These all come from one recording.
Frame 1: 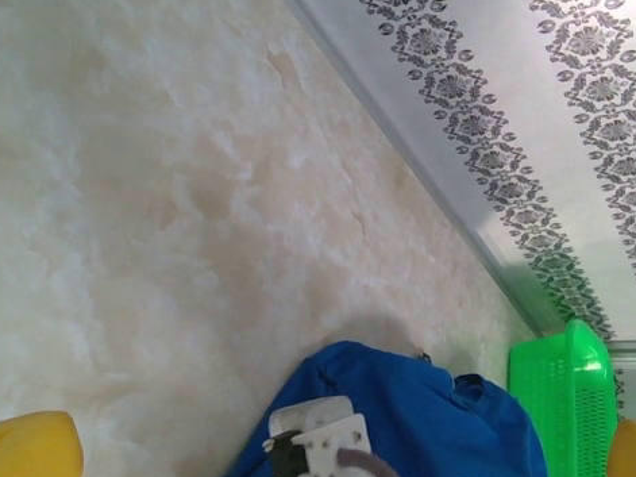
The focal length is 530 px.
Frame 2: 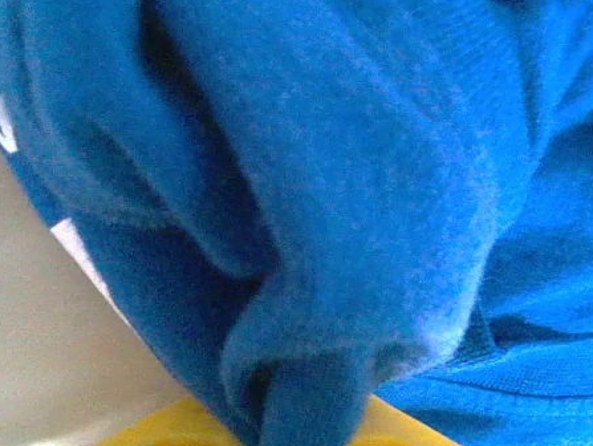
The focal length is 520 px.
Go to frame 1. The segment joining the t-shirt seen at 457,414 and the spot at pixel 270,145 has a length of 28.6 cm.
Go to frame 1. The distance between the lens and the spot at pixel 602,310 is 83.7 cm.
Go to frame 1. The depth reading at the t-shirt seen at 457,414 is 46.9 cm.
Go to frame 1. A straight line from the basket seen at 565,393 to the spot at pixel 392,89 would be 44.2 cm long.
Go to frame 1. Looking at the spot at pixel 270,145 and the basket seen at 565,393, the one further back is the basket seen at 565,393.
